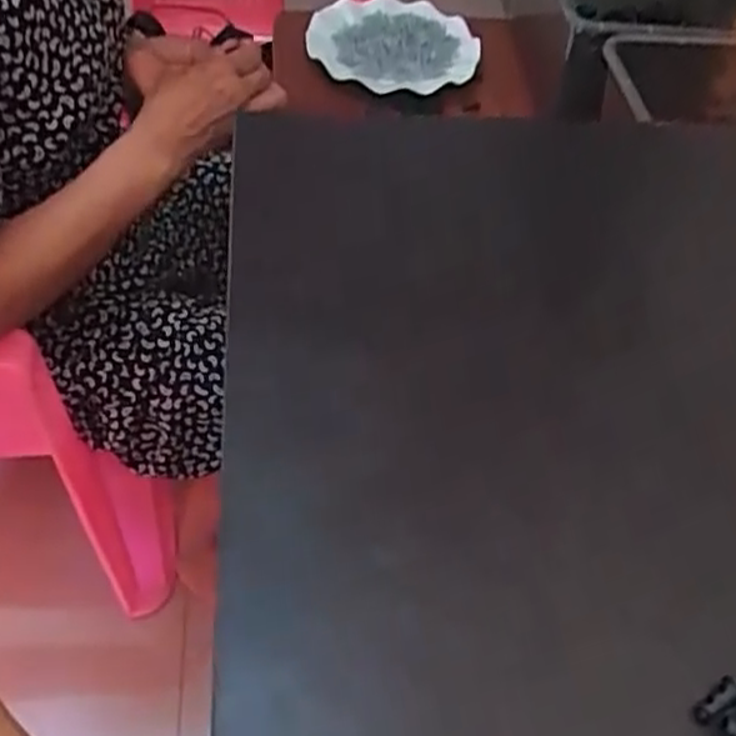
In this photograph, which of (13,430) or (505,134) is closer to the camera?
(505,134)

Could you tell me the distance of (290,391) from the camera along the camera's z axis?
1.181ft

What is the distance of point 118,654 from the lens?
40.32 inches

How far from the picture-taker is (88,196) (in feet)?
2.190

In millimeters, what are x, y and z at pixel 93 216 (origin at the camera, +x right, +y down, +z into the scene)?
(-222, -122, 679)

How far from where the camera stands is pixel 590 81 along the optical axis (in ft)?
2.729

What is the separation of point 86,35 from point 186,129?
4.43 inches

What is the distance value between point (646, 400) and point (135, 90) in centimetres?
64.2

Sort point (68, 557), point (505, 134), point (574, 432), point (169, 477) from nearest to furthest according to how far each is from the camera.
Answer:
1. point (574, 432)
2. point (505, 134)
3. point (169, 477)
4. point (68, 557)

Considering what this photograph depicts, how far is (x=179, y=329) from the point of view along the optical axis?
2.680 feet

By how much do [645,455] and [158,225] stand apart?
2.225ft

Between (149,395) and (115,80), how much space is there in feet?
0.987

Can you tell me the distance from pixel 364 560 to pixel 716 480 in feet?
0.504

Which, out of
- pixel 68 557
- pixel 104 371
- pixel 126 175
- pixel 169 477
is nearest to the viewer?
pixel 126 175

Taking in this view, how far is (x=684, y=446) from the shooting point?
0.365 m

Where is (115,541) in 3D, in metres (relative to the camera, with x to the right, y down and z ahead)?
(-0.293, 0.202, 0.982)

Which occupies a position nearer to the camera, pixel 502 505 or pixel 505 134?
pixel 502 505

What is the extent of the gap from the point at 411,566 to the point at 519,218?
26.0 cm

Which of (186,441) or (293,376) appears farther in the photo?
(186,441)

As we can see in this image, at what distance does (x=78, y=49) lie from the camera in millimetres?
676

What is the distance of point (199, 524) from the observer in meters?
0.982

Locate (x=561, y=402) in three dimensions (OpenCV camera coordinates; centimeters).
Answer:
(8.4, 1.5, 37.1)

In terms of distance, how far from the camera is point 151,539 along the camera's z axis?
98.4 centimetres
